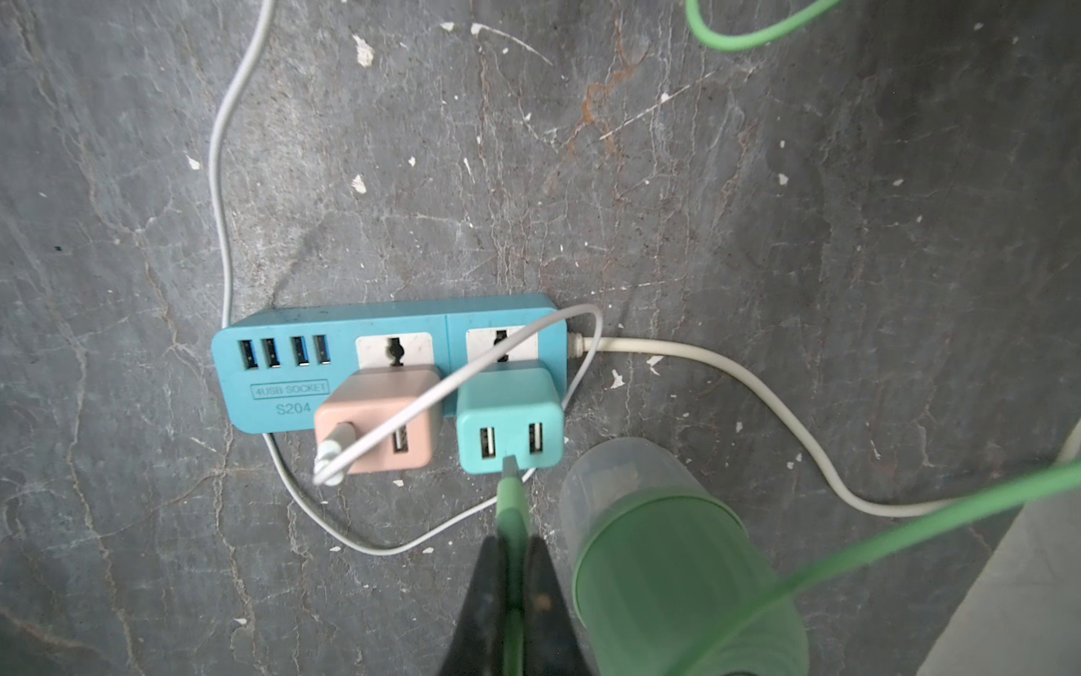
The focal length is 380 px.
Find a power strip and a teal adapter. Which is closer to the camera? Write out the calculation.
Power strip: pixel (290, 353), depth ≈ 16.7 cm
Teal adapter: pixel (508, 402), depth ≈ 14.1 cm
Depths: 14.1 < 16.7
Closer: teal adapter
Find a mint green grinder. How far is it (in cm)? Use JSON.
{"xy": [670, 566], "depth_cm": 14.6}
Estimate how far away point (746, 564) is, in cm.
14.9
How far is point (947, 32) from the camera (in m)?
0.190
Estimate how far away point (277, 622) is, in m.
0.242
